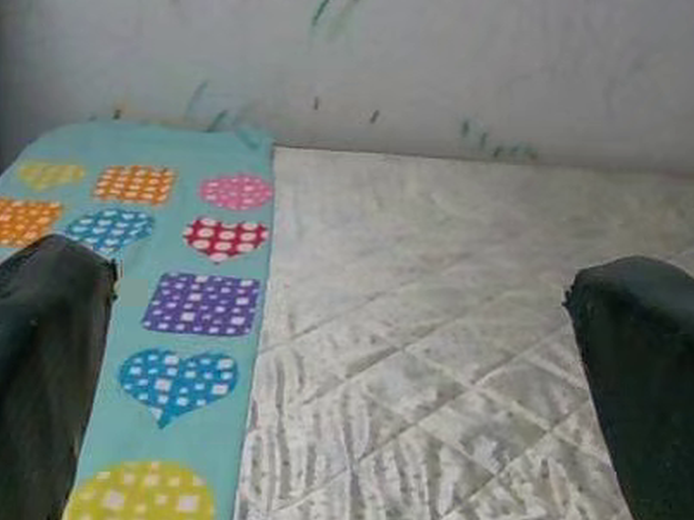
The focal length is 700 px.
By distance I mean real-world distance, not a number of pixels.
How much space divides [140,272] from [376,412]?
0.361m

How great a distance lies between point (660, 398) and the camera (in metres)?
0.085

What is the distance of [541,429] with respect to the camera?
2.300 feet

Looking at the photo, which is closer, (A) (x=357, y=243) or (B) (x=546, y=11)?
(A) (x=357, y=243)

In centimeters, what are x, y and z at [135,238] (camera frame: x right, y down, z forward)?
(-28.8, -2.9, 94.2)

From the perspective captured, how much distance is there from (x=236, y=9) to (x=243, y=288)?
616 millimetres

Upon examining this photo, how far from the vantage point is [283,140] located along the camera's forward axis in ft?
4.453

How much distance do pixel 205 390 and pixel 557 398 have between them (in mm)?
356

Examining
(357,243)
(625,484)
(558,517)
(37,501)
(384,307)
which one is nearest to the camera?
(37,501)

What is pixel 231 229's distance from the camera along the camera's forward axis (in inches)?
39.41

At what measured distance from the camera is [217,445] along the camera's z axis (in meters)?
0.630

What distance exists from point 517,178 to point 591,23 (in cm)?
30.1

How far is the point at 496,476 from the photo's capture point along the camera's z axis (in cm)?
63.8

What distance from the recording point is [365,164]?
1279 mm

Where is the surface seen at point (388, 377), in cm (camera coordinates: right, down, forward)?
(4.2, 12.3, 74.8)

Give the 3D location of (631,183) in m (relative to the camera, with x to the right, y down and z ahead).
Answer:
(0.510, -0.139, 1.323)

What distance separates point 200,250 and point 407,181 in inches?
17.26

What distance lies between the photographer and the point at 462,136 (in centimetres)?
136.7

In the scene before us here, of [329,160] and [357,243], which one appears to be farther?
[329,160]

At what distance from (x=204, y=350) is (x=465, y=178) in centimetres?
67.4

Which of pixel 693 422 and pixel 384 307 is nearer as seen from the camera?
pixel 693 422

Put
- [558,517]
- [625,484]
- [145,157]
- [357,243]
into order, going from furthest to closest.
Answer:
1. [145,157]
2. [357,243]
3. [558,517]
4. [625,484]

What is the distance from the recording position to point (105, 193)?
1047mm
